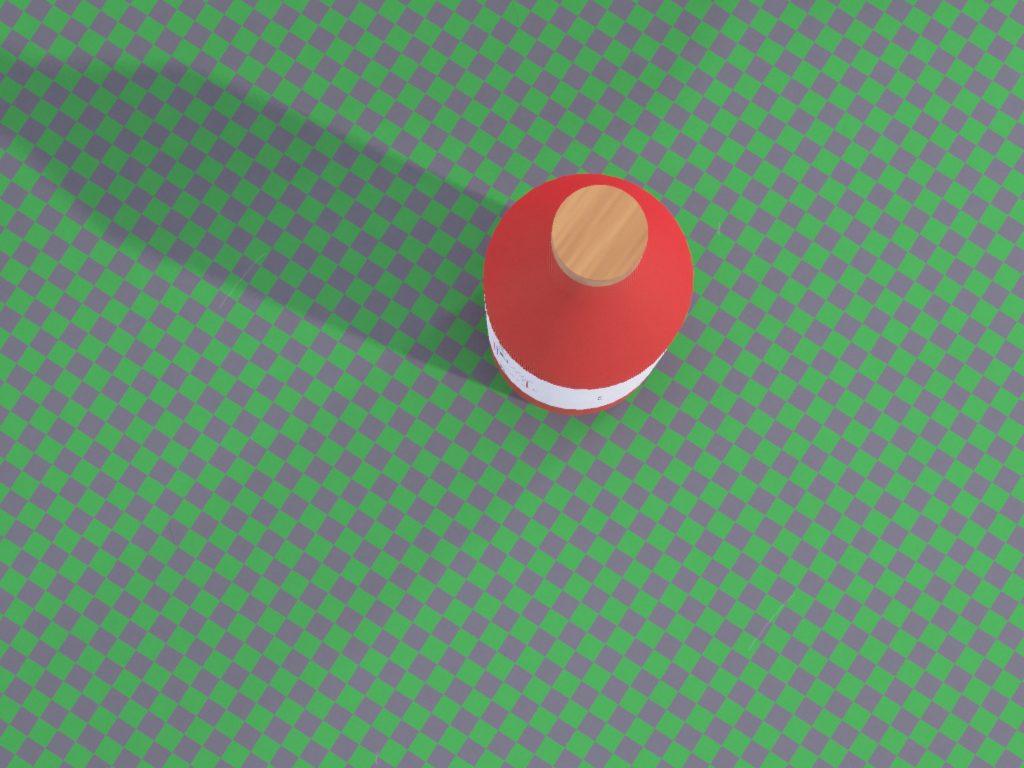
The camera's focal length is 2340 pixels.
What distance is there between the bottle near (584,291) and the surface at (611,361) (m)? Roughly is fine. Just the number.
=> 0.07
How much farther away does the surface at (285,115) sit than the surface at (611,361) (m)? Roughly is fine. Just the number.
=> 0.21
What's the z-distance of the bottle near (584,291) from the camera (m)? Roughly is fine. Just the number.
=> 0.76
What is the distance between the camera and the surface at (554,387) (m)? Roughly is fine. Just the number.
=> 0.89
